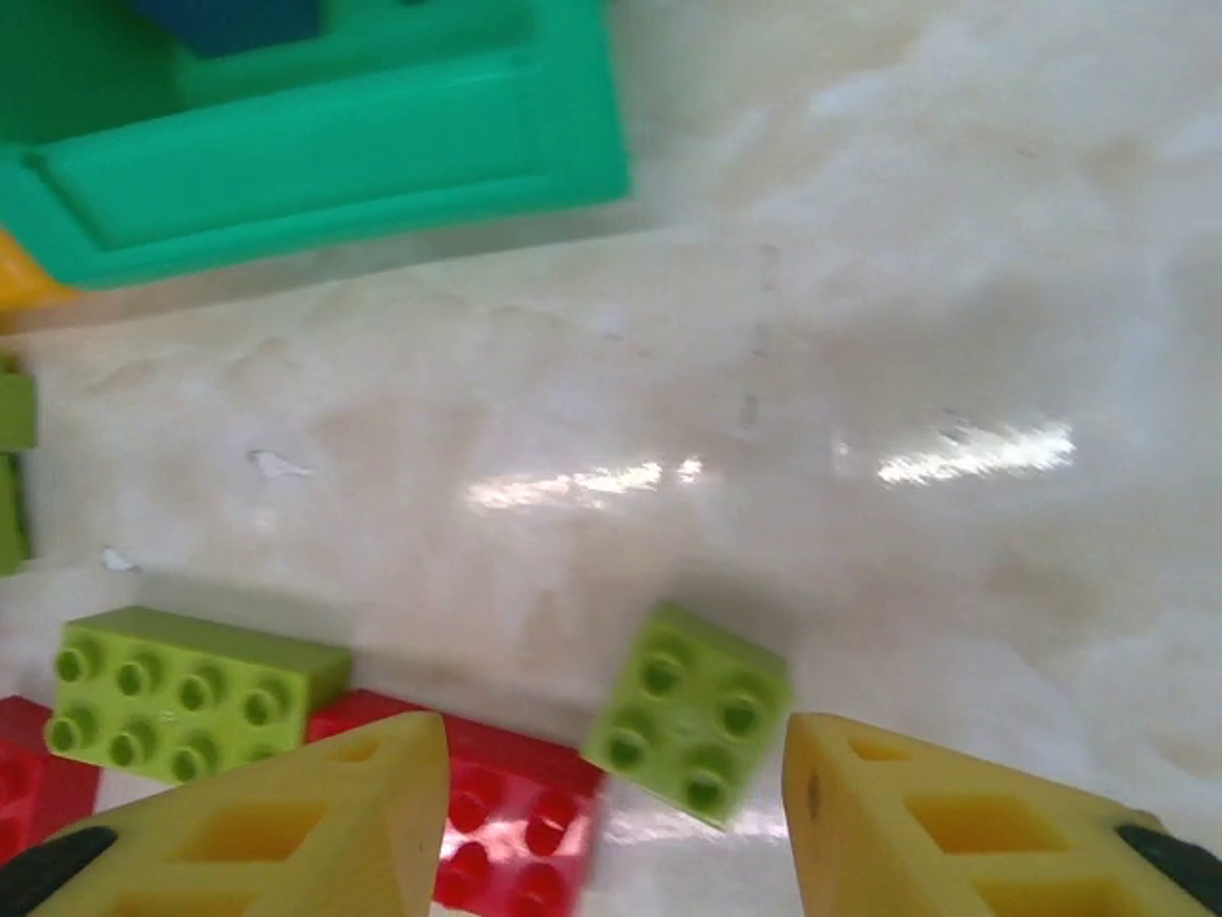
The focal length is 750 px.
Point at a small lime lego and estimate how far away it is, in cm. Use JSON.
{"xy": [688, 711], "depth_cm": 14.3}
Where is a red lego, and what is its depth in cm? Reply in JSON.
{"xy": [506, 812], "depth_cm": 15.2}
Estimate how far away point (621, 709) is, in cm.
14.6
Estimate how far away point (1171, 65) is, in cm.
14.3
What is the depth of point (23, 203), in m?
0.138
